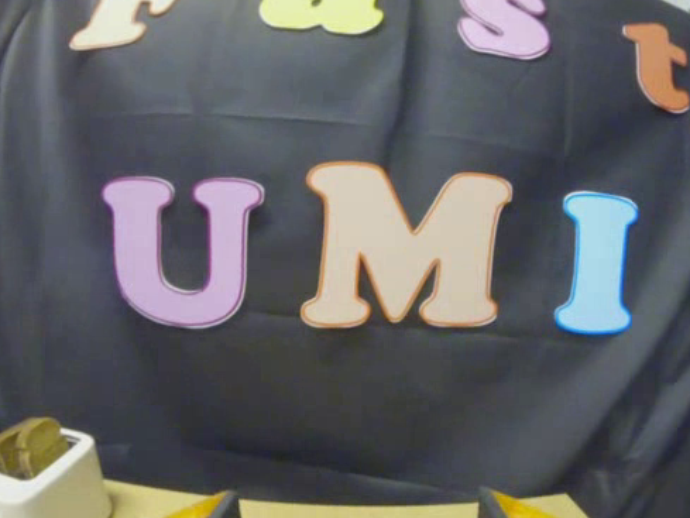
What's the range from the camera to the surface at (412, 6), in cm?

78.5

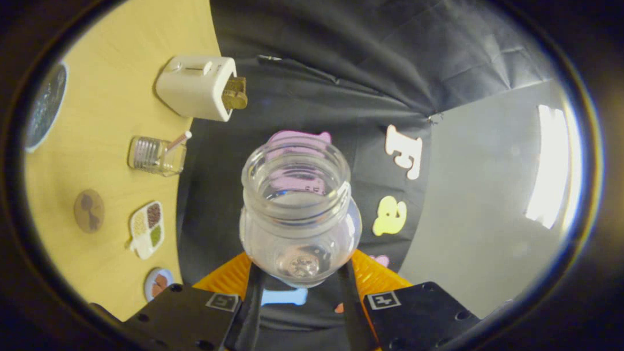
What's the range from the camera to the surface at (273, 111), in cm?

83.6

